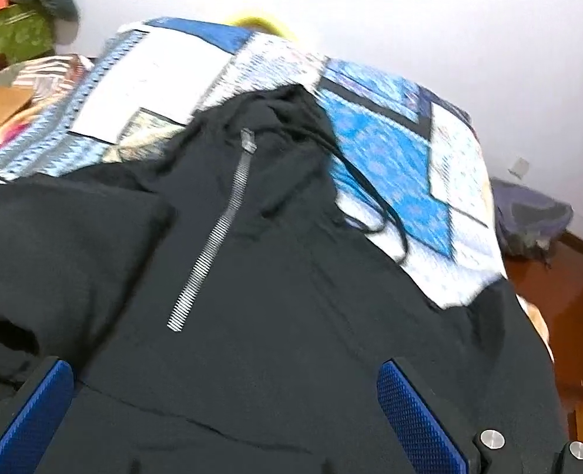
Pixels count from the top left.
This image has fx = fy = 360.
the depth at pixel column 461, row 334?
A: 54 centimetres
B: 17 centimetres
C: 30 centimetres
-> C
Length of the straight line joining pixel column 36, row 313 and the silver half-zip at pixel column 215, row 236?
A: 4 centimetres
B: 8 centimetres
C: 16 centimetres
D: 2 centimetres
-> C
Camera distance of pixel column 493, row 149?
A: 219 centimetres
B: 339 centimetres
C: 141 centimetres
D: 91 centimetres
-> C
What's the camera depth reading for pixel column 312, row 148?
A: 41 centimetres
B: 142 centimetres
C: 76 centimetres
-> A
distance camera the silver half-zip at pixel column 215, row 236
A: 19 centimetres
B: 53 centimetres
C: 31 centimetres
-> C
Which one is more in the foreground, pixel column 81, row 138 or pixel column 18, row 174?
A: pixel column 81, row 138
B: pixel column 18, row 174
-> B
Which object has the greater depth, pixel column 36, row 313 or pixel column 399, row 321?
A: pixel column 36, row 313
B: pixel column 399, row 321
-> B
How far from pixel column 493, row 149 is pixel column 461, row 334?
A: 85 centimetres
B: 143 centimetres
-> B
